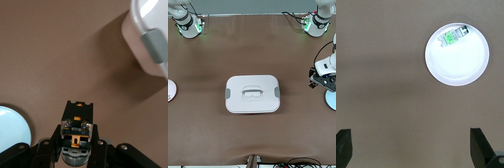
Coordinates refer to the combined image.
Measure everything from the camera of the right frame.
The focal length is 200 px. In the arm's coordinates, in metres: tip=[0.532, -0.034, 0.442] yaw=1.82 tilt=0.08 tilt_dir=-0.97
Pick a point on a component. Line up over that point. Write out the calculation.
Component: pixel (453, 37)
Where the gripper would land: (429, 58)
Gap right in the image ≈ 0.068 m
Gap up in the image ≈ 0.062 m
Image right, in the arm's axes = (cos(yaw), sin(yaw)) = (cos(1.82), sin(1.82)) = (-0.247, 0.969)
Image up, in the arm's axes = (-sin(yaw), cos(yaw)) = (-0.969, -0.247)
Move = gap right * image right + gap up * image up = 0.068 * (-0.247, 0.969) + 0.062 * (-0.969, -0.247) = (-0.077, 0.051) m
New position = tip + move = (0.532, -0.034) + (-0.077, 0.051) = (0.455, 0.017) m
Distance to move = sqrt((-0.077)^2 + 0.051^2) = 0.092 m
Already lined up (within 0.02 m)? 0.092 >= 0.02, so no
